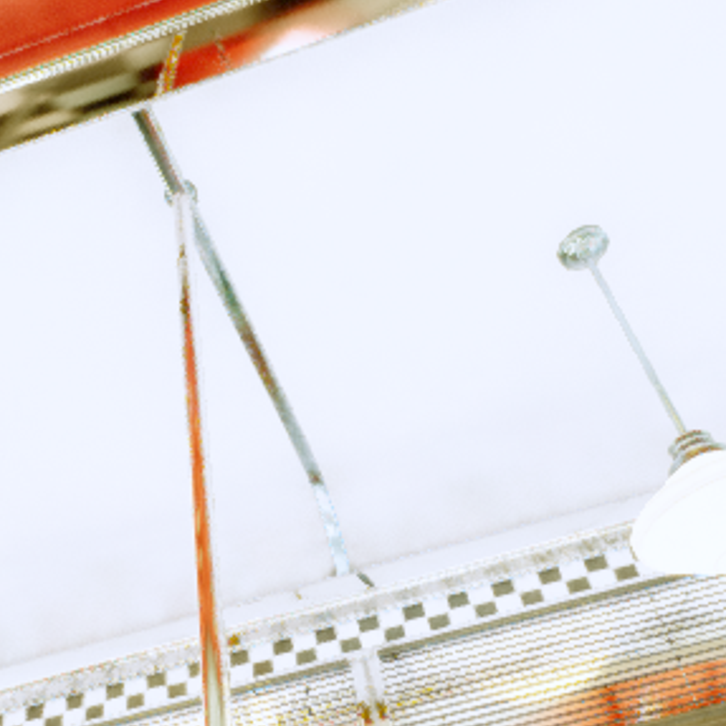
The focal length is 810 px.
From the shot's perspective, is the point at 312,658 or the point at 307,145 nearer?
the point at 307,145

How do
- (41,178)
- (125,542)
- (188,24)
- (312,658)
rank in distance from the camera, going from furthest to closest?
(125,542) → (312,658) → (41,178) → (188,24)

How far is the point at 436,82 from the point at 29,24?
2.98ft

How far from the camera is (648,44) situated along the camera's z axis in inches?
81.2

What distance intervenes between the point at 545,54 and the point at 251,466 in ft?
5.18

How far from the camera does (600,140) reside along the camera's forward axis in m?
2.21

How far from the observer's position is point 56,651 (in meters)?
2.94

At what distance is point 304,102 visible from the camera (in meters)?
2.00

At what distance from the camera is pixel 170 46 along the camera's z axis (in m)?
1.76

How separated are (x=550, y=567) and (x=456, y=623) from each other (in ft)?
1.28

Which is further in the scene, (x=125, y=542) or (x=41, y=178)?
(x=125, y=542)

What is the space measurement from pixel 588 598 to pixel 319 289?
54.4 inches

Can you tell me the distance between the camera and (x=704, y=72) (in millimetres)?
2138

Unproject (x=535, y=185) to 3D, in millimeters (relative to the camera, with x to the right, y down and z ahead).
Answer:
(451, -445, 2270)

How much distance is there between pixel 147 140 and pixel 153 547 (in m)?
1.61

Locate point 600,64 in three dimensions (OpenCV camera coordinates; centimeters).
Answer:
(56, -68, 207)

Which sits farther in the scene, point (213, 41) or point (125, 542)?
point (125, 542)

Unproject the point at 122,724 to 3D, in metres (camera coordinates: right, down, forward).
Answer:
(-0.88, 1.33, 2.75)

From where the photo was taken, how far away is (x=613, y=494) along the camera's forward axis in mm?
2872

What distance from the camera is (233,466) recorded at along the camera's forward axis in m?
2.84

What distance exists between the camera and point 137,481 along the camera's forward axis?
2801 millimetres

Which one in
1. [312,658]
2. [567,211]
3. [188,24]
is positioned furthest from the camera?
[312,658]

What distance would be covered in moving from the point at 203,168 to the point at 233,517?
54.6 inches
